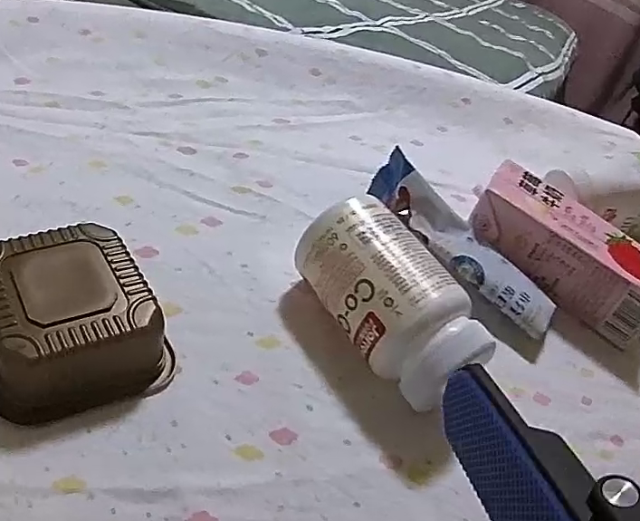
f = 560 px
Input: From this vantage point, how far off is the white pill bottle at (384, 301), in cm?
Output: 20.3 centimetres.
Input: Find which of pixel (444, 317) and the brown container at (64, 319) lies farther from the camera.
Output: Pixel (444, 317).
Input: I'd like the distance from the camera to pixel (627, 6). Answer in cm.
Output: 238.9 centimetres.
